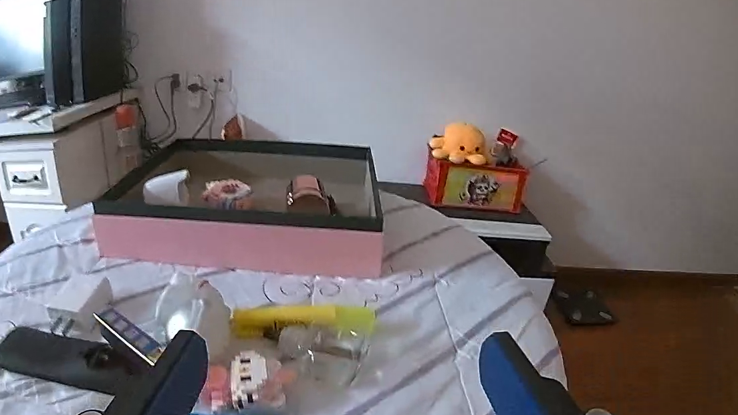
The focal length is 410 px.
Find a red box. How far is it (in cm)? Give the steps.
Pixel: (462, 186)
Edges: (471, 208), (478, 165)
Span in the image = √((478 − 471)² + (208 − 165)²) = 44 px
True span ≈ 14.4 cm
Depth = focal length × true span / span in the image = 410 × 14.4 / 44 = 134.2 cm
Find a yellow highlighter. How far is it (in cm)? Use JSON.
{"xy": [247, 321], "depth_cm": 28.4}
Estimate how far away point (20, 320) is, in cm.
26.0
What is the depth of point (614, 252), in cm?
163.7
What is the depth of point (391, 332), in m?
0.301
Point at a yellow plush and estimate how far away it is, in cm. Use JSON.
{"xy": [462, 144], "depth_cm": 125.6}
